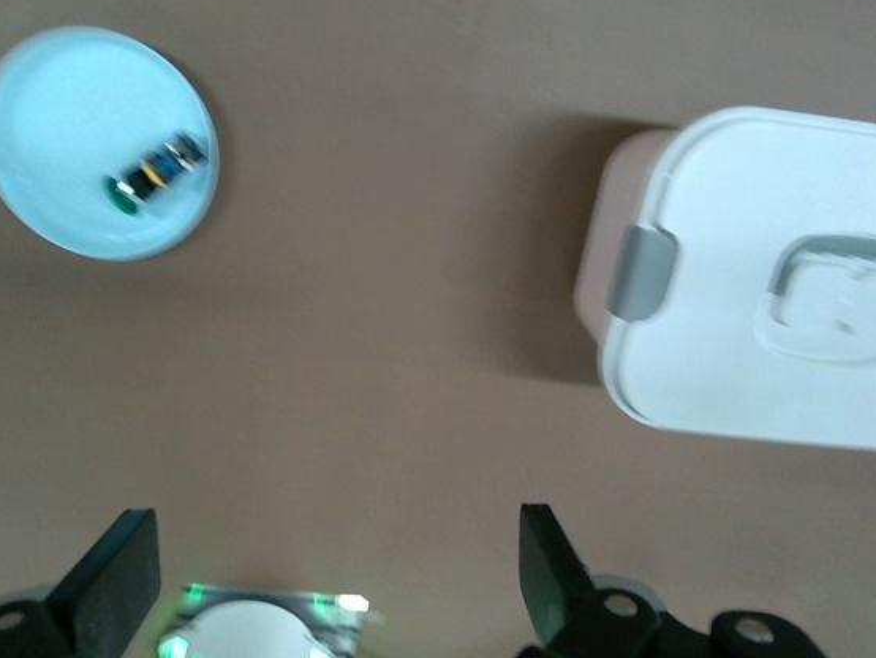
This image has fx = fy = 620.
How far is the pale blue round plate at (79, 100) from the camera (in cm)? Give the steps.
Actual size ≈ 18.6 cm
Opposite edges: (22, 219), (175, 66)
Size in pixels = √((175 - 22)² + (219 - 66)²) = 216 px
Distance = focal length · actual size / size in pixels = 620 · 18.6 / 216 = 53.4 cm
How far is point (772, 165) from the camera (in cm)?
39.7
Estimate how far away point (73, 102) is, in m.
0.502
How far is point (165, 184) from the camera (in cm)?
49.4
